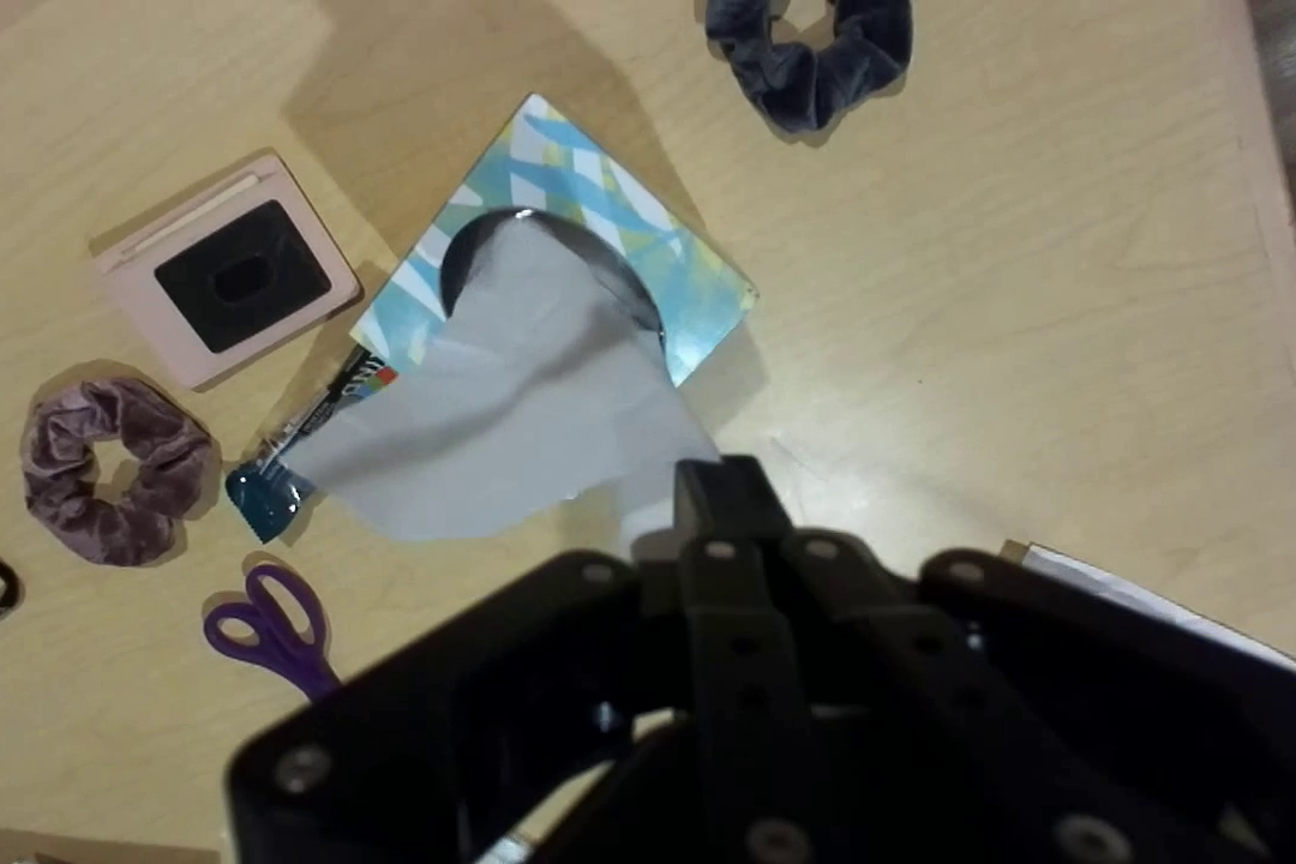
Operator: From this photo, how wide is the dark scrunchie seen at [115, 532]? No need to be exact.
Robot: 0.09 m
